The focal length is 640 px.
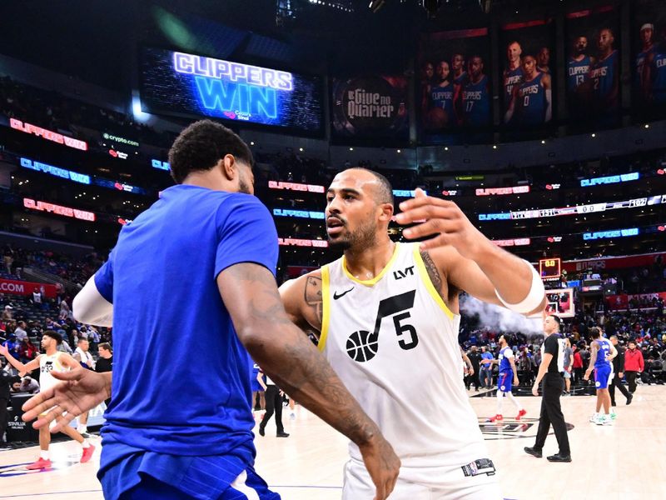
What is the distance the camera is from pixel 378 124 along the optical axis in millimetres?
56750

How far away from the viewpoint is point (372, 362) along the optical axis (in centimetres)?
313

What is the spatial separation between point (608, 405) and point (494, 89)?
1747 inches

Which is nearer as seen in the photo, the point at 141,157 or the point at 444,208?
the point at 444,208

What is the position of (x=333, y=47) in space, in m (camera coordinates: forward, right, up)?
(55.31, 0.04, 17.41)

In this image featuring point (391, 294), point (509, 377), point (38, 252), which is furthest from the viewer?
point (38, 252)

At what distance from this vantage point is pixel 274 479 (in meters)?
9.09

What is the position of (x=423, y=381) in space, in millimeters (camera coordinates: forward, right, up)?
(3102, 435, -632)

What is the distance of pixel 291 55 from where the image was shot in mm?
54469

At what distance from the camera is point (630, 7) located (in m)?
50.2

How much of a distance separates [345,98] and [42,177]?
86.2 feet

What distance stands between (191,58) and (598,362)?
41.5 m

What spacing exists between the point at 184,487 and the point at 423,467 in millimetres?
1538

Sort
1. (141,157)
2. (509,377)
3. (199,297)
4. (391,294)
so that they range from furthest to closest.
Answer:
(141,157) > (509,377) > (391,294) > (199,297)

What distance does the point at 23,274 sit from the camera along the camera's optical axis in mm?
32906

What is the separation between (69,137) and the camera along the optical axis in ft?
132

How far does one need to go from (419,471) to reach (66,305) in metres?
29.7

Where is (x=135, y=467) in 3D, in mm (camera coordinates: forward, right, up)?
(1801, -553, -606)

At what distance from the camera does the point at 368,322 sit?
3.20 m

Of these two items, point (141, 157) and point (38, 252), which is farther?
point (141, 157)

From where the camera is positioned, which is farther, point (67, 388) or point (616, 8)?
point (616, 8)

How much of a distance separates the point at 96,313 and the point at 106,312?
0.12ft

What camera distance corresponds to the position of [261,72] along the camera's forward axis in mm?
52062
